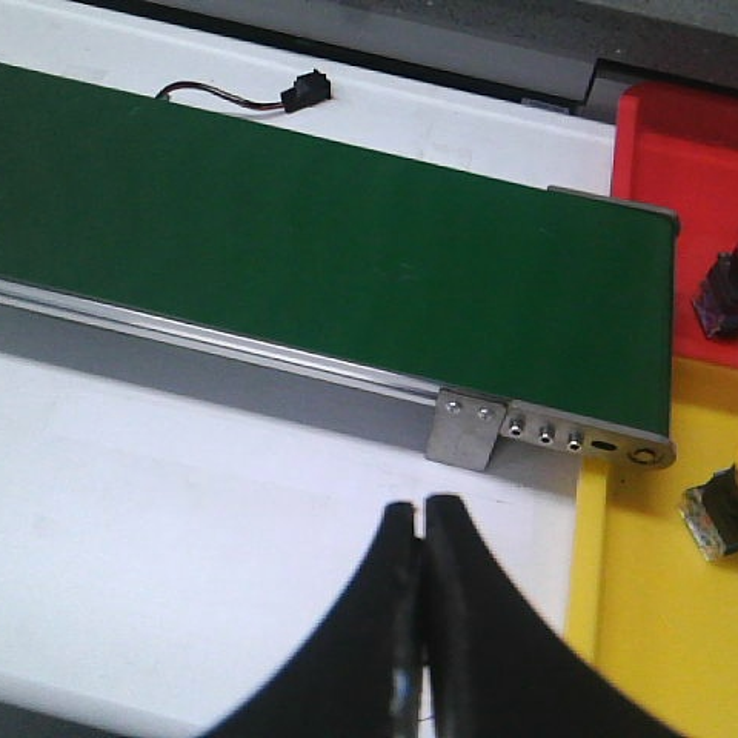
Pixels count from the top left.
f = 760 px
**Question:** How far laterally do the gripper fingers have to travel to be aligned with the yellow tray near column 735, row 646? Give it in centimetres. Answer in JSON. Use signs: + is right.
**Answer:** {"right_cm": 14.7}

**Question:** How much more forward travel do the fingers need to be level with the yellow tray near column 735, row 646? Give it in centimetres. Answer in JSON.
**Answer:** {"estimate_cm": 19.5}

